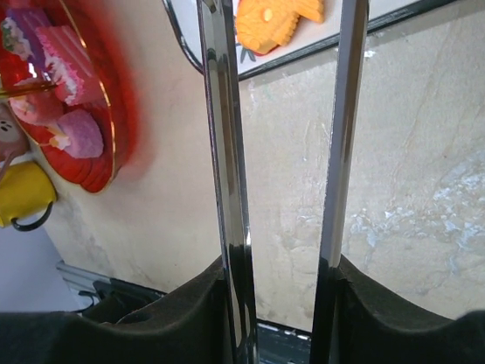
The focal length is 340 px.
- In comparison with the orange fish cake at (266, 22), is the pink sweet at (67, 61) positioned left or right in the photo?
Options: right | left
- left
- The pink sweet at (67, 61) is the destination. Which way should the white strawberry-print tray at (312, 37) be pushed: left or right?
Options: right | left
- left
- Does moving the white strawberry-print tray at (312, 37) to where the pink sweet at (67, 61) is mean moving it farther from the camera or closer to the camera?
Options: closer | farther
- farther
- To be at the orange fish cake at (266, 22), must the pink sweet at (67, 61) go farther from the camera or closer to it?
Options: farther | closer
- closer
